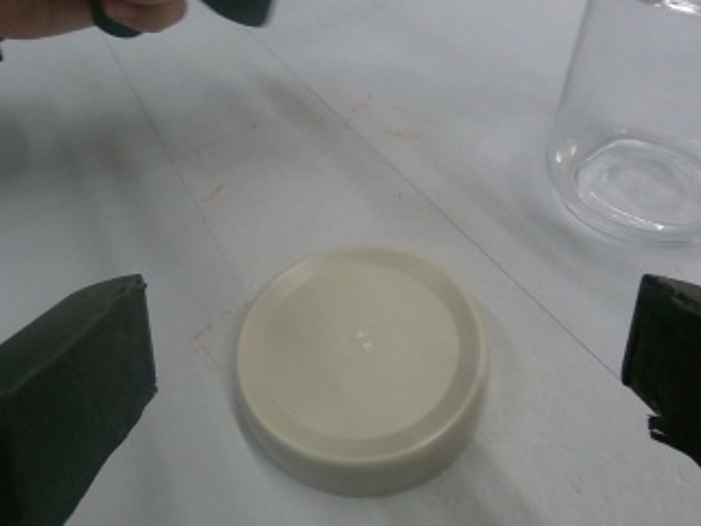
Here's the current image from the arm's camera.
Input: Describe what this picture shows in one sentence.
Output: A round cream-coloured lid lies on a white surface between two dark gripper fingers, with a clear glass container at the right and part of a hand with a dark object at the top left.
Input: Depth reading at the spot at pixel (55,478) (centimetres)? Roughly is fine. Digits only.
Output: 6
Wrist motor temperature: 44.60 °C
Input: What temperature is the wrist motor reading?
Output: The wrist motor temperature reads 44.60 °C.
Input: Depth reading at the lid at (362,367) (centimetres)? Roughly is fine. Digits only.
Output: 15
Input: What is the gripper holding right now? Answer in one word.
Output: Nothing
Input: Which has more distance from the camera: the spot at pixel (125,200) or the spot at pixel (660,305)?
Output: spot at pixel (125,200)
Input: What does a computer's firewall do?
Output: A firewall monitors network traffic and blocks connections that its rules do not allow.
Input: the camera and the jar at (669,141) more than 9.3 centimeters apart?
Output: yes
